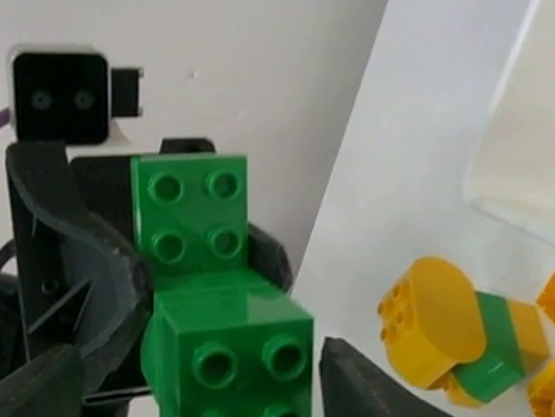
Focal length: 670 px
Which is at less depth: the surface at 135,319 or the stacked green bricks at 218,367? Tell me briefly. That's the stacked green bricks at 218,367.
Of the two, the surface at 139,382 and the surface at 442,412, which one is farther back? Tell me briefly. It would be the surface at 139,382.
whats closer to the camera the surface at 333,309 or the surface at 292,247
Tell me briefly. the surface at 333,309
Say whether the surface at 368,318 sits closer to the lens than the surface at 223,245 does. no
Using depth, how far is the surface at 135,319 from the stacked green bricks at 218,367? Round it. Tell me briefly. Around 4 cm, point to point.
